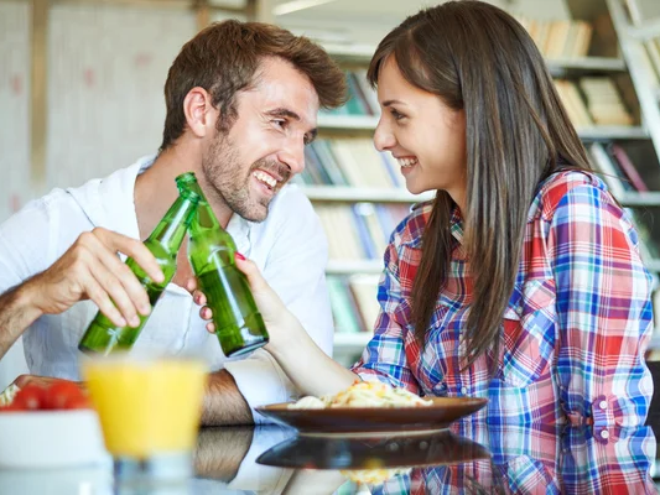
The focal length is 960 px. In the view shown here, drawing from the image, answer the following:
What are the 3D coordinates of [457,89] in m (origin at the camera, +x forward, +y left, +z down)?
(1.59, -0.21, -0.26)

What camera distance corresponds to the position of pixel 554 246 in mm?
1486

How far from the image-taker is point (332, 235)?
385cm

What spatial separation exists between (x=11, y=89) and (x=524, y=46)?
2956 mm

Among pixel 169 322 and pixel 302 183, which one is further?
pixel 302 183

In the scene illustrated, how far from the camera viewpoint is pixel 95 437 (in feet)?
2.69

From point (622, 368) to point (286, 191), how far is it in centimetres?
91

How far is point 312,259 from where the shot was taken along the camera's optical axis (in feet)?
6.42

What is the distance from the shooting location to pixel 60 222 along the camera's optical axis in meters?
1.80

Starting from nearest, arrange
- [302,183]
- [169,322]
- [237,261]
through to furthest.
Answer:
[237,261]
[169,322]
[302,183]

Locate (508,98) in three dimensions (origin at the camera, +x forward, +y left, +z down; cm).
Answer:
(156, -29, -24)

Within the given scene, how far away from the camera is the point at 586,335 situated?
1.41m

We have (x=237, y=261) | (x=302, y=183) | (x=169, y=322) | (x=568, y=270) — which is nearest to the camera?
(x=237, y=261)

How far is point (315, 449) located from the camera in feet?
3.19

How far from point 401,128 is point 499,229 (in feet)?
0.85

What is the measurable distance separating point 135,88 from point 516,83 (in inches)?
112

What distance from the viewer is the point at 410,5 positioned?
13.6 ft

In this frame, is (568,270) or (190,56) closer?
(568,270)

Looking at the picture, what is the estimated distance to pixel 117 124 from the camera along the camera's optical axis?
412cm

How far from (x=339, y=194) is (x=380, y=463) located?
298 cm

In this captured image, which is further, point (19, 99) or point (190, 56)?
point (19, 99)

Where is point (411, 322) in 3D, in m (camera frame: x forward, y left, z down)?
(1.70, -0.14, 0.13)

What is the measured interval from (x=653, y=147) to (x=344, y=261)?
4.41ft
